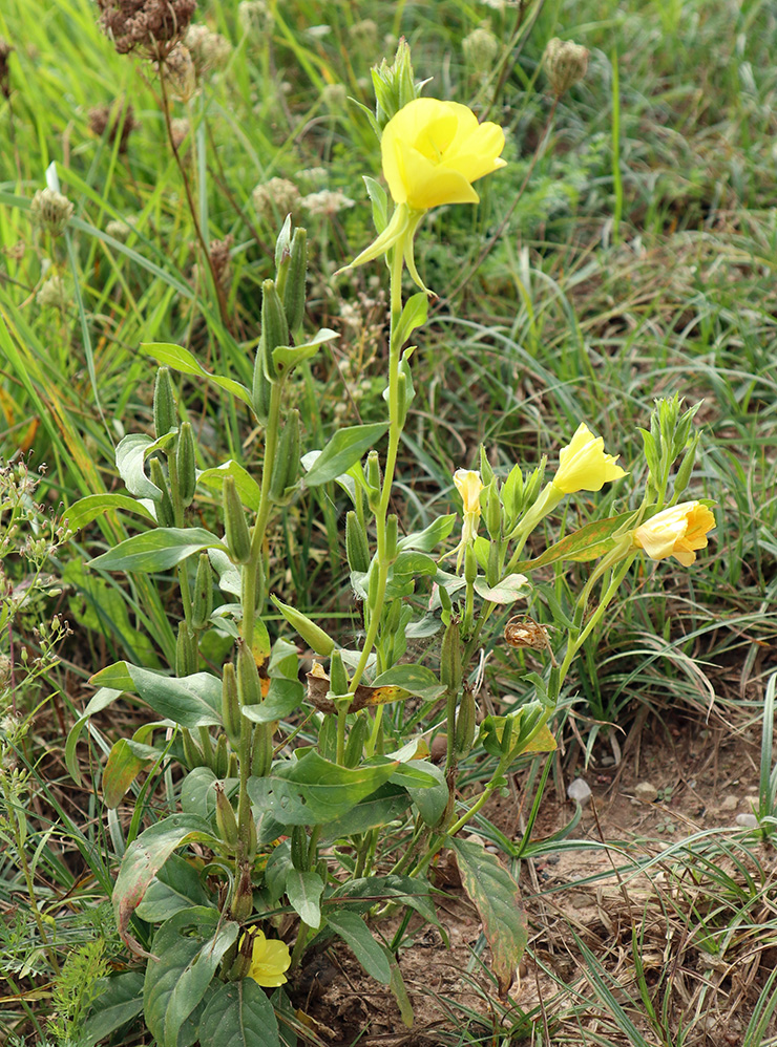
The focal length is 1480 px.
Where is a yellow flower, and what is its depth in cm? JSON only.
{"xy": [438, 153], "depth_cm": 46.3}
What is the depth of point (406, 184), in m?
0.453
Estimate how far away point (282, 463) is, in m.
0.474
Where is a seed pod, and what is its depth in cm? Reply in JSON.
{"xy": [296, 280], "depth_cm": 46.8}
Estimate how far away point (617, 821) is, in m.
0.709
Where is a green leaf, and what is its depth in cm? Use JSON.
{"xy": [495, 907], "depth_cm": 53.2}
